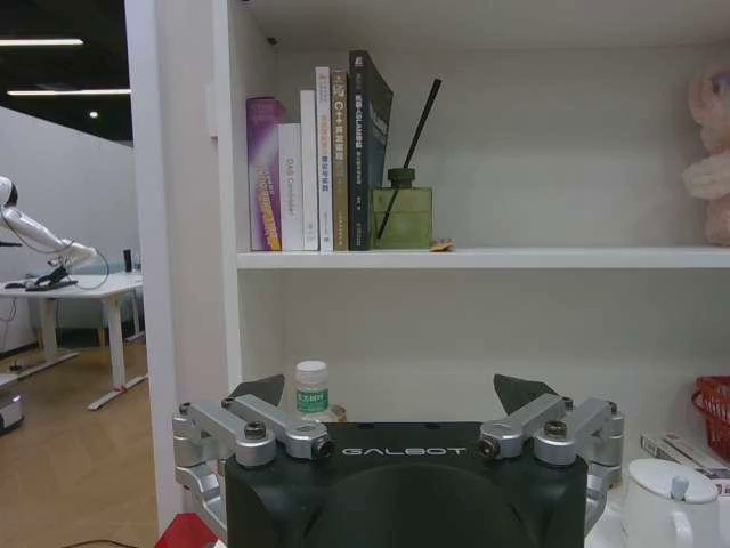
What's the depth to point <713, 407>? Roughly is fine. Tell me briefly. Looks like 0.72 m.
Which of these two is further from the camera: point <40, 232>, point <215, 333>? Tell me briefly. point <40, 232>
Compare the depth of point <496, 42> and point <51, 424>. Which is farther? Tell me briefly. The farther one is point <51, 424>.
